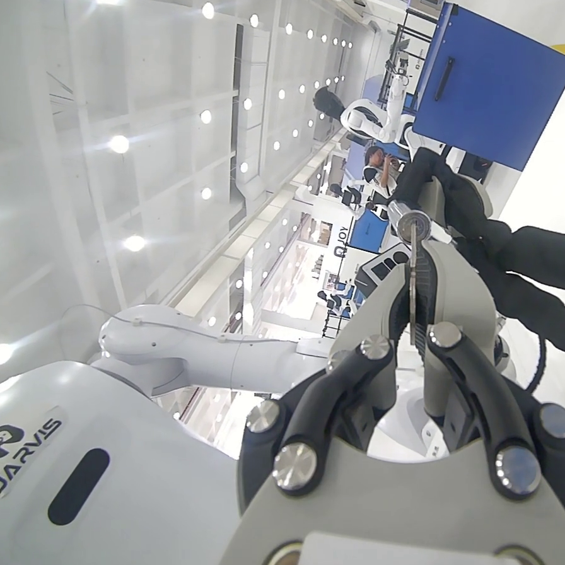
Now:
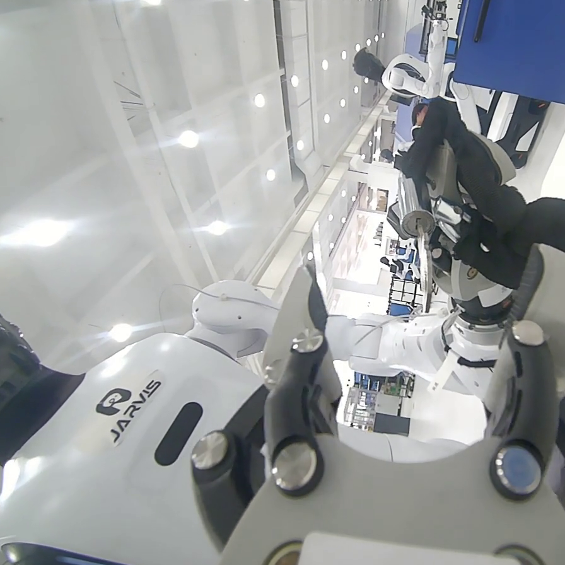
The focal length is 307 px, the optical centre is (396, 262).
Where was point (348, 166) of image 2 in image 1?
[293, 195]
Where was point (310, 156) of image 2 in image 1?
[253, 179]
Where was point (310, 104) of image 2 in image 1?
[261, 129]
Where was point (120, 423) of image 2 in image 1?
[7, 469]
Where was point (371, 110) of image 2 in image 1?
[323, 145]
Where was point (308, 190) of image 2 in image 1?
[246, 214]
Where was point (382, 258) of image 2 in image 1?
[319, 292]
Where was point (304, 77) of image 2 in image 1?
[258, 102]
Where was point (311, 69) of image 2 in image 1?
[266, 95]
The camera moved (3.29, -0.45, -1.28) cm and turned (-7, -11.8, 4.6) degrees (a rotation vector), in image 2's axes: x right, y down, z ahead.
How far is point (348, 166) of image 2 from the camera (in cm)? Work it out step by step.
Match in image 1: (293, 195)
Lens distortion: small
With the camera's turn undone = (293, 195) rotated by (7, 11.8, -4.6) degrees = (351, 165)
Shift in x = 351 − 348 = 3 px, too small to triangulate
Estimated depth ≈ 583.9 cm
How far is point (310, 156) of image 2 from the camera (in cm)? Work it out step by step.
Match in image 1: (253, 179)
Lens distortion: small
With the camera's turn undone = (253, 179) rotated by (7, 11.8, -4.6) degrees = (313, 154)
Shift in x = 313 − 310 = 3 px, too small to triangulate
Estimated depth ≈ 573.5 cm
